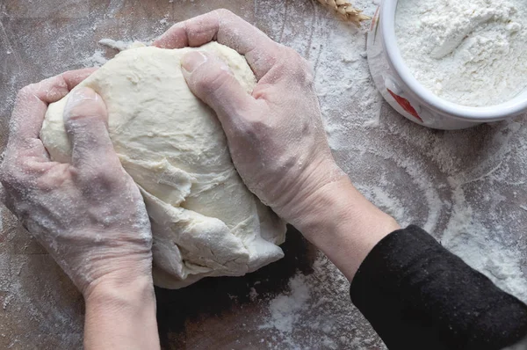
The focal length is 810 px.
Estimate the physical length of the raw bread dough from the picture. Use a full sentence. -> At its longest, the raw bread dough measures roughly 19.0 centimeters.
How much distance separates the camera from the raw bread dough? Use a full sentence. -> The image puts the raw bread dough at a depth of 61.1 centimeters.
